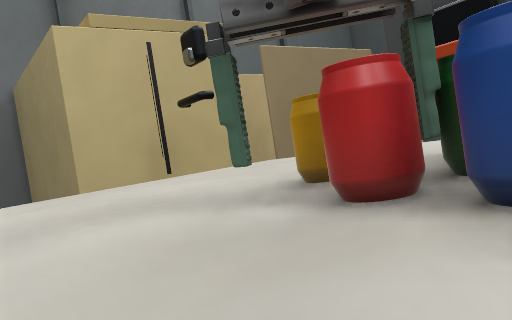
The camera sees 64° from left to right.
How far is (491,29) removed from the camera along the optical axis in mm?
150

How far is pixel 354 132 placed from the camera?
0.682 feet

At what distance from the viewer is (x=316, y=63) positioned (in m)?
1.622

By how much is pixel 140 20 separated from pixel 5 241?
175.6 cm

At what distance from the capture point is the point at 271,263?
130 mm

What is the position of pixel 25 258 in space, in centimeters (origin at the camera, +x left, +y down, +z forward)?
(11.7, 5.0, 20.7)

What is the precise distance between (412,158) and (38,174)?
2.481 metres

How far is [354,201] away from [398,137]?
41 mm

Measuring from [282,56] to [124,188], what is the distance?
0.910 metres

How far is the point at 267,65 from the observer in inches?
57.84

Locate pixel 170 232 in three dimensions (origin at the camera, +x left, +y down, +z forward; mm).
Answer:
(45, 38, 217)

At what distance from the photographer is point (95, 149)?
170.1 cm

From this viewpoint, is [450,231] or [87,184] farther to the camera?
[87,184]

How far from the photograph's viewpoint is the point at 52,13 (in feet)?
9.121

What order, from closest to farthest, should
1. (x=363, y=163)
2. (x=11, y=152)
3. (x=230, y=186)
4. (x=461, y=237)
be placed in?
(x=461, y=237), (x=363, y=163), (x=230, y=186), (x=11, y=152)

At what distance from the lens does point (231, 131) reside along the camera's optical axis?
0.267 metres

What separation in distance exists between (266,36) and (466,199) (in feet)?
0.541

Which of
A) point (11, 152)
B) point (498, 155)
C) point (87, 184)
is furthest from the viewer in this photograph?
point (11, 152)

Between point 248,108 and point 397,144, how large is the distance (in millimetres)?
2601

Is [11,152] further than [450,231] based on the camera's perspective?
Yes

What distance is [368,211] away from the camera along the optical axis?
0.625 ft

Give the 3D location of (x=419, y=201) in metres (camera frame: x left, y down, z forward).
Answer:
(-0.078, 0.020, 0.196)

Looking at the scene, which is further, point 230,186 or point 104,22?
point 104,22
